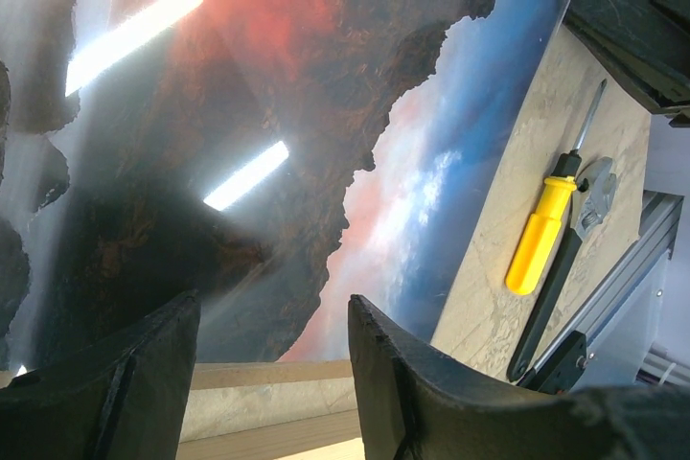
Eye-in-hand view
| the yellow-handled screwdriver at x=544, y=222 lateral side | Right |
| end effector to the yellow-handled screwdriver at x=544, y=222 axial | 0.105 m |
